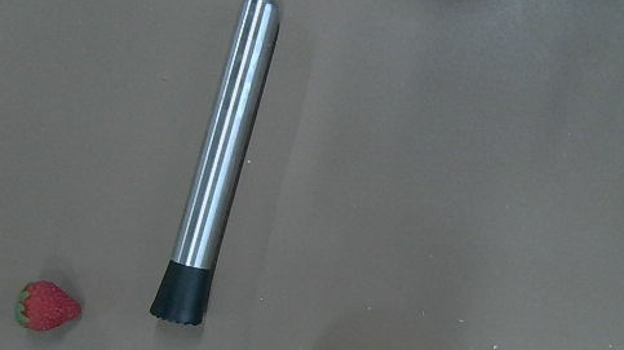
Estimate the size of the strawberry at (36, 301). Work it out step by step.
True size ~ 3.2 cm
Endpoints: (23, 288), (60, 325)
Size in pixels = sqrt((60 - 23)**2 + (325 - 288)**2) = 52 px
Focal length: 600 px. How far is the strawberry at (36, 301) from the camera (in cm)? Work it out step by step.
Depth = focal length * true size / size in pixels = 600 * 3.2 / 52 = 36.9 cm
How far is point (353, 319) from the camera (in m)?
0.37
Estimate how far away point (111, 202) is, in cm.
39.7
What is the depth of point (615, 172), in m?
0.34
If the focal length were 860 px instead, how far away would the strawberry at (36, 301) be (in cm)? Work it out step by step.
Depth = focal length * true size / size in pixels = 860 * 3.2 / 52 = 52.9 cm
